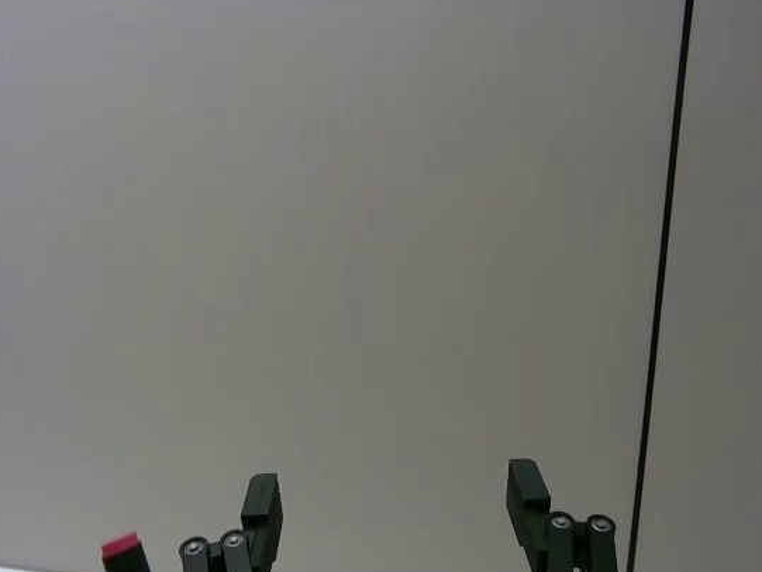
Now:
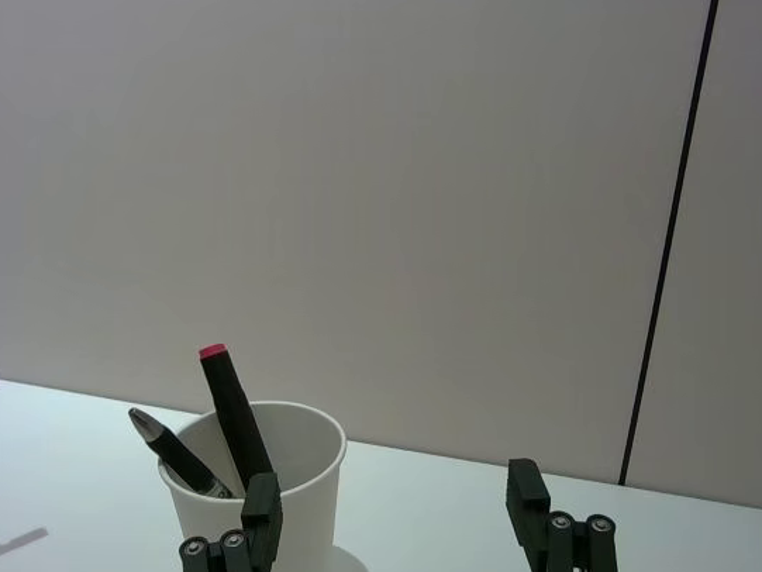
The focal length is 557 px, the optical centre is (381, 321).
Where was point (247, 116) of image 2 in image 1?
[190, 245]
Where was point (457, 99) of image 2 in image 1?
[424, 231]
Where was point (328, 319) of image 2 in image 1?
[281, 470]
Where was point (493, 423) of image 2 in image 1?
out of view
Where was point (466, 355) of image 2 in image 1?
[442, 512]
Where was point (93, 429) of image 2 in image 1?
out of view
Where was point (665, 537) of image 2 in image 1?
out of view
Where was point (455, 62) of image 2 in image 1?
[422, 193]
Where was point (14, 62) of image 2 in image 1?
out of view
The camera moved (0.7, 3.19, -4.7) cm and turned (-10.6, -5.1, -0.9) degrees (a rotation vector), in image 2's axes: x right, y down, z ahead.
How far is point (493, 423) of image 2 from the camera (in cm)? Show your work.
In image 1: out of view, so can't triangulate
Depth by eye ≈ 43.7 cm
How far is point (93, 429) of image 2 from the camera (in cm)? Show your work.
In image 1: out of view, so can't triangulate
Depth by eye ≈ 48.7 cm
